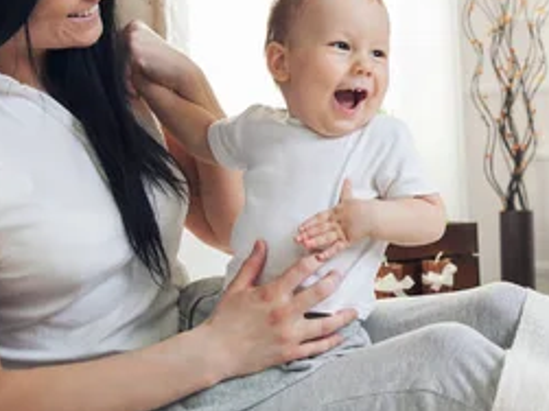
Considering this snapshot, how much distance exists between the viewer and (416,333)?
1423 millimetres

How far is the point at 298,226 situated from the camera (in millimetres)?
1603

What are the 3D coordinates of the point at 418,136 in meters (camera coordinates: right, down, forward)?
(0.51, -0.24, 4.70)

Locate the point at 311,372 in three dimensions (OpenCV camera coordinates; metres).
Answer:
(0.04, 0.19, 1.49)

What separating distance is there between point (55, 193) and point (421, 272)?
6.85 feet

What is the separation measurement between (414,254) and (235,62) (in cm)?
75

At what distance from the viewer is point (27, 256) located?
1483 millimetres

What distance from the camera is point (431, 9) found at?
471 centimetres

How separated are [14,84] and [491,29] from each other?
11.8 feet

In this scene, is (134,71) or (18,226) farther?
(134,71)

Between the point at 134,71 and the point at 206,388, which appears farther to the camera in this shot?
the point at 134,71

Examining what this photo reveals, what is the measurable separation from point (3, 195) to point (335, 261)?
39 centimetres

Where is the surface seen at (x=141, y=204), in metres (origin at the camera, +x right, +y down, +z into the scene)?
(-0.16, 0.00, 1.60)

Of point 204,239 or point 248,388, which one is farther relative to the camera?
point 204,239

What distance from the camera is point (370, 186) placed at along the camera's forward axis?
64.6 inches

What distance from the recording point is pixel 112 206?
1.58m

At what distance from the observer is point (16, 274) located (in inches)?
58.7

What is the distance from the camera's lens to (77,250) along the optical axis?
1510 mm

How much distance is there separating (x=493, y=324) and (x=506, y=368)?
0.84ft

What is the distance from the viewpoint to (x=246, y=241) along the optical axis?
164cm

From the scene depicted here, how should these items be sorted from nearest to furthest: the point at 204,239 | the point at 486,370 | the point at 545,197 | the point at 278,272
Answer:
the point at 486,370 → the point at 278,272 → the point at 204,239 → the point at 545,197

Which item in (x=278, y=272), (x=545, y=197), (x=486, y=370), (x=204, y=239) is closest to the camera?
(x=486, y=370)

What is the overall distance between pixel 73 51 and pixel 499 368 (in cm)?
68
